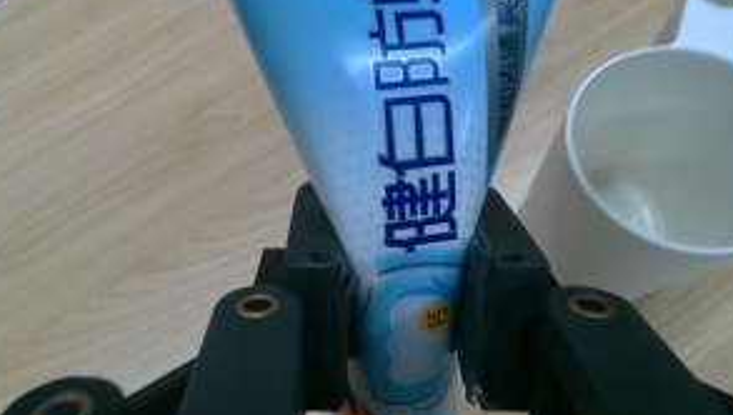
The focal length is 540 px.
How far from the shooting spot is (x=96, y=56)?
1.073 ft

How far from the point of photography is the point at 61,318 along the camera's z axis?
0.868ft

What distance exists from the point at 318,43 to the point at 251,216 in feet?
0.707

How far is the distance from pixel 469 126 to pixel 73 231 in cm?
26.7

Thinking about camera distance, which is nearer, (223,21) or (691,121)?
(691,121)

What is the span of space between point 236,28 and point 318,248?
28.4 cm

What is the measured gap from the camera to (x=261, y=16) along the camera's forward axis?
74mm

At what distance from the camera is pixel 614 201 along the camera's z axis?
0.880 ft

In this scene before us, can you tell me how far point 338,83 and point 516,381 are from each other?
0.169 feet

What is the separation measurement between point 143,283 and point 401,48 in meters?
0.236

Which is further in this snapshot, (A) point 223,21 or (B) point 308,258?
(A) point 223,21

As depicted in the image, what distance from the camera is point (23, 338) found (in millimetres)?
261

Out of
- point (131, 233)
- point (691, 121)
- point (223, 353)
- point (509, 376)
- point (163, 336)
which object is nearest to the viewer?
point (223, 353)

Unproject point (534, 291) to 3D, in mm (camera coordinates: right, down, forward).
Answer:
(24, 12, 79)

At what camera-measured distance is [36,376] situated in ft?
0.835

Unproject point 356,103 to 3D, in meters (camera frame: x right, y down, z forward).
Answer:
(-0.002, -0.015, 0.077)

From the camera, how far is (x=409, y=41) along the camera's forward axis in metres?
0.075

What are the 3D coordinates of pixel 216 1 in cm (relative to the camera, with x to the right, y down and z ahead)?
(-9.7, -13.3, 34.0)

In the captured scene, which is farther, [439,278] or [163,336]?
[163,336]

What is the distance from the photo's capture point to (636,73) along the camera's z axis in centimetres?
19.9

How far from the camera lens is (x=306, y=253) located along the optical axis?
81 mm

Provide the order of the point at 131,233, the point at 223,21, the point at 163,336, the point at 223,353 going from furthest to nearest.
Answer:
the point at 223,21
the point at 131,233
the point at 163,336
the point at 223,353
